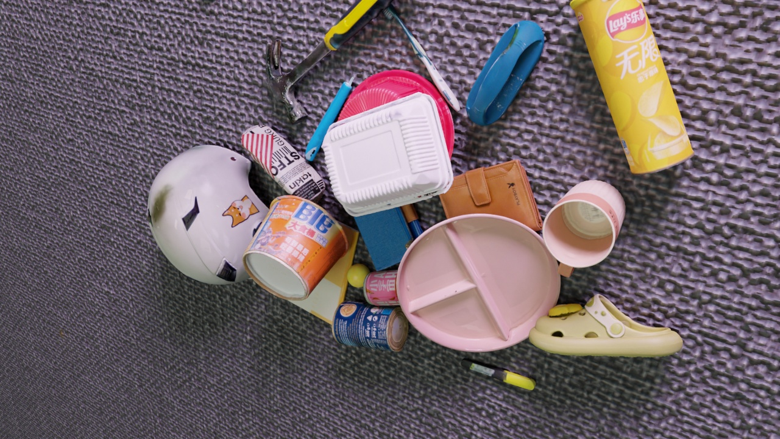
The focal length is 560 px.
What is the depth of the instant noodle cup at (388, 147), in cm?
74.1
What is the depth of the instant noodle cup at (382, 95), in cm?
80.2
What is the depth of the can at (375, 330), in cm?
94.3
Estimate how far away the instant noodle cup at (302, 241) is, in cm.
90.2
